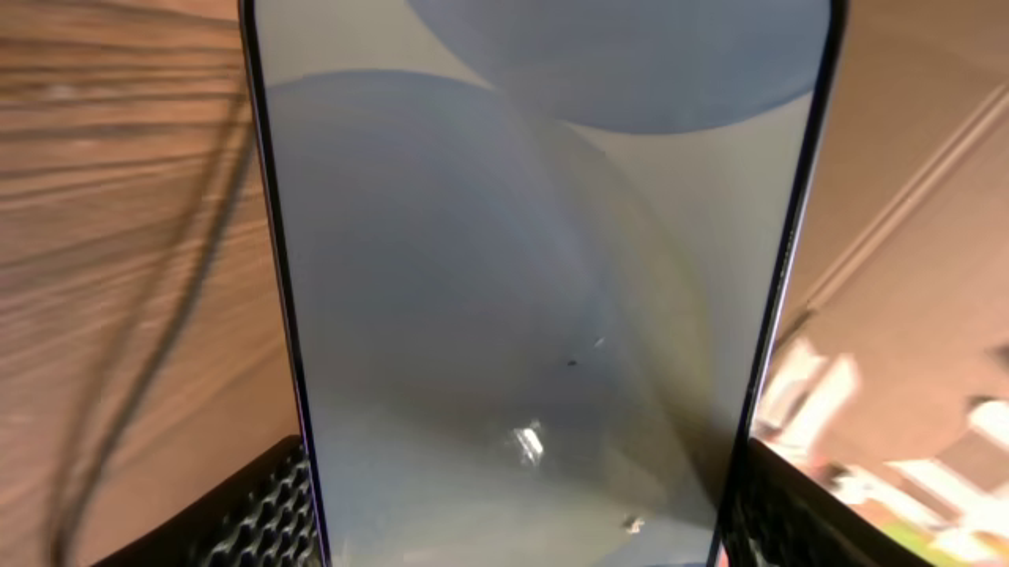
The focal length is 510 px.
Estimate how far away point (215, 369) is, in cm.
23.3
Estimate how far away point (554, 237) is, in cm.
7.5
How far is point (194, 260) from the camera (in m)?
0.18
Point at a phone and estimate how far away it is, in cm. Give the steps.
Location: (538, 155)
Opposite edges: (279, 283), (784, 283)
Apparent size = 784 - 279 = 505 px
True size: about 7.6 cm
Distance = focal length * true size / apparent size = 510 * 7.6 / 505 = 7.7 cm
